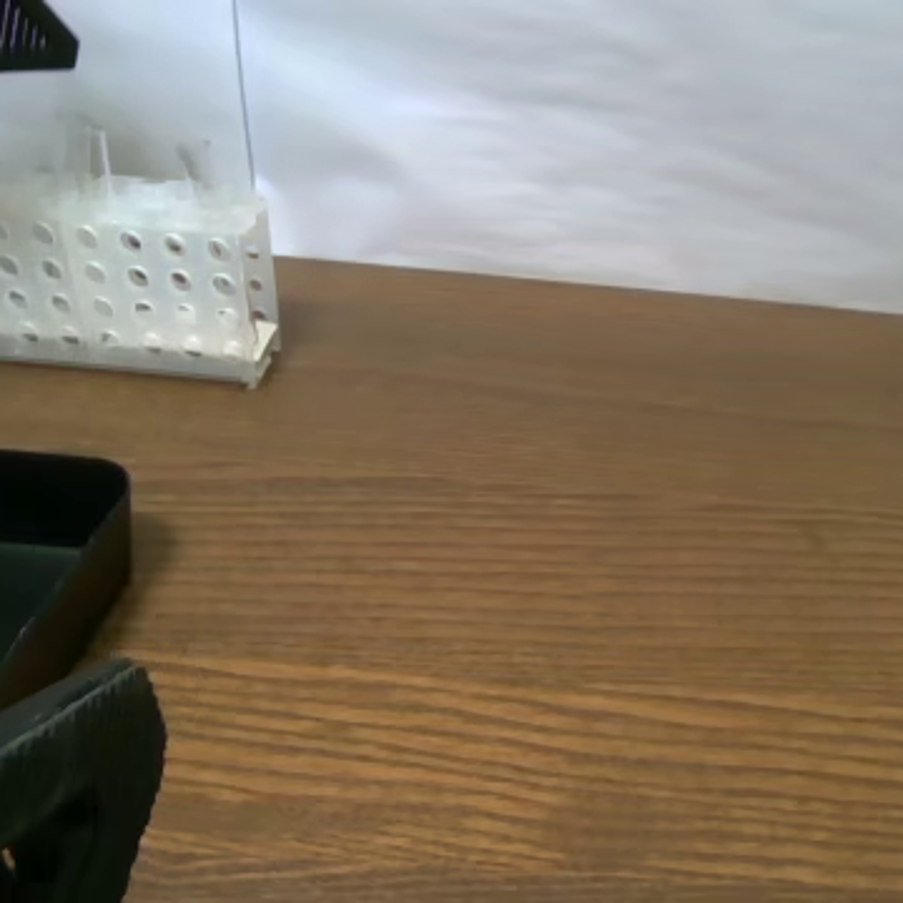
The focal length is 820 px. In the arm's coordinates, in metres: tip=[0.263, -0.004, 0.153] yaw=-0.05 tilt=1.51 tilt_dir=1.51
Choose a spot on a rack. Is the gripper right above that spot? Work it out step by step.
Rack: pixel (81, 277)
Spot straight below the gripper: below the picture
Error right in the picture ≈ -0.244 m
Error up in the picture ≈ 0.340 m
Picture right, in the arm's axes = (cos(yaw), sin(yaw)) = (cos(-0.05), sin(-0.05)) = (0.999, -0.050)
Picture up, in the arm's axes = (-sin(yaw), cos(yaw)) = (0.050, 0.999)
Move = error right × picture right + error up × picture up = -0.244 × (0.999, -0.050) + 0.340 × (0.050, 0.999) = (-0.227, 0.352) m
New position = tip + move = (0.263, -0.004) + (-0.227, 0.352) = (0.036, 0.348) m
Distance to move = √((-0.227)² + 0.352²) = 0.419 m
Lined up (within 0.02 m)? 0.419 ≥ 0.02, so no
